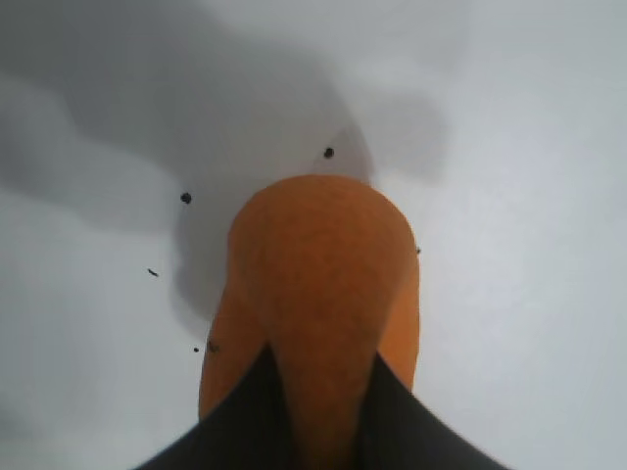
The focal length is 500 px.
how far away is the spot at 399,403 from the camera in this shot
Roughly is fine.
82 millimeters.
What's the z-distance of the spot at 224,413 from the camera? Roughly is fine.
79 millimeters.
